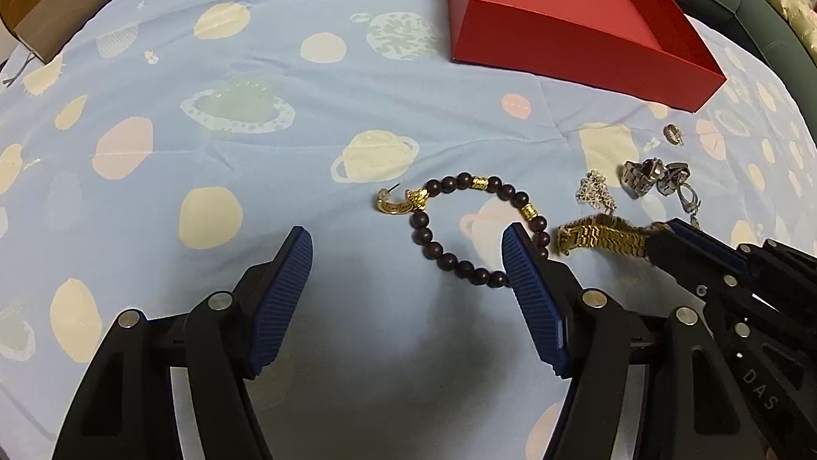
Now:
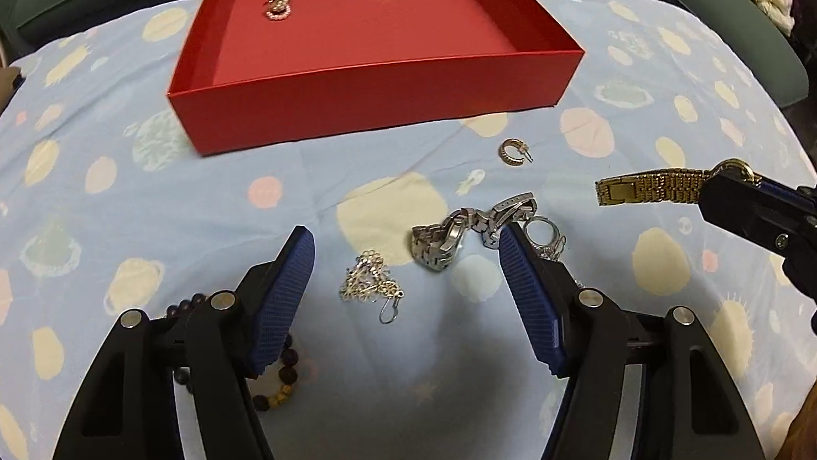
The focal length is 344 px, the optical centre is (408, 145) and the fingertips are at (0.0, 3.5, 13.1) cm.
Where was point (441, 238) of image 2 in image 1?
[645, 173]
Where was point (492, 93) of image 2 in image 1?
[661, 88]
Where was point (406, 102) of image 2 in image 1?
[609, 72]
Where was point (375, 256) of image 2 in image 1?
[599, 175]
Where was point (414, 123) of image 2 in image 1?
[611, 90]
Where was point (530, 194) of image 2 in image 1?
[685, 164]
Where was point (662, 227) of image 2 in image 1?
[748, 222]
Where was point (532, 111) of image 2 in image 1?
[681, 111]
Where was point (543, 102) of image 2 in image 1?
[688, 107]
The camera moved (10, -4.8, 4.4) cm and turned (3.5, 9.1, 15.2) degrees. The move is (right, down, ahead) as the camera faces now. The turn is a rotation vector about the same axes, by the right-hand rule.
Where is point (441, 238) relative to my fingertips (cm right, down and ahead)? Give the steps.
In image 1: (645, 173)
Lens distortion: too large to triangulate
Depth ≈ 14.4 cm
Right of the camera = (x − centre x) × depth / focal length = (441 − 408) × 14.4 / 344 = 1.4 cm
Down from the camera = (y − centre y) × depth / focal length = (238 − 145) × 14.4 / 344 = 3.9 cm
Offset = (right, down, depth) − fingertips = (1.4, 3.9, 14.4) − (0.0, 3.5, 13.1) = (1.4, 0.4, 1.3) cm
Between the fingers? maybe
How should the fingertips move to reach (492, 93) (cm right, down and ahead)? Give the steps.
In image 1: (661, 88)
Lens distortion: too large to triangulate
Depth ≈ 19.7 cm
Right of the camera ≈ 4.9 cm
Down from the camera ≈ -3.1 cm
Offset = (right, down, depth) − fingertips = (4.9, -3.1, 19.7) − (0.0, 3.5, 13.1) = (4.9, -6.6, 6.6) cm
Between the fingers? no
